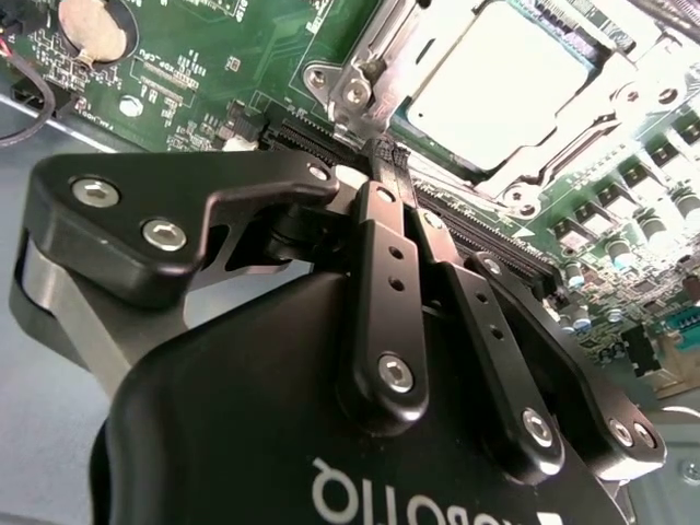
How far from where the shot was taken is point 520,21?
4.64 inches

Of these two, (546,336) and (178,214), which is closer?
(178,214)

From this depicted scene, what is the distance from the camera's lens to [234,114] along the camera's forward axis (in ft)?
0.47

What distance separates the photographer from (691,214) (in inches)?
6.15

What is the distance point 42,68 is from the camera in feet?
0.49

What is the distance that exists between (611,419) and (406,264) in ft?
0.18

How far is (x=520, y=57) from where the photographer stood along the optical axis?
0.12m

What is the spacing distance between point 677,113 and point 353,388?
0.14 m

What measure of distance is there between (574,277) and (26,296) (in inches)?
7.46

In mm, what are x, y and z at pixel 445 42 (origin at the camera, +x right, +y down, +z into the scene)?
(28, -63, 124)

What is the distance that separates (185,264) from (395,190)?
0.08 metres

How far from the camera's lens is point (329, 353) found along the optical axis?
0.08m

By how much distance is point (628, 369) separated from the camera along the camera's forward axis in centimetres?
22.3

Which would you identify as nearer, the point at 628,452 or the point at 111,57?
the point at 628,452

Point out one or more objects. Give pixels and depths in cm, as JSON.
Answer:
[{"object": "cpu", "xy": [498, 89], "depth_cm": 13.1}, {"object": "green motherboard", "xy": [220, 66], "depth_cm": 14.3}]

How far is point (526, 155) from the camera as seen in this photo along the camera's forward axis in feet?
0.48

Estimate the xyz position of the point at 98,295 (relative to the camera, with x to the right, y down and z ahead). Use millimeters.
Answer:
(-41, 6, 72)

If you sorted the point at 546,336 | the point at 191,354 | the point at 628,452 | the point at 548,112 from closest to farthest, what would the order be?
the point at 191,354 → the point at 628,452 → the point at 546,336 → the point at 548,112
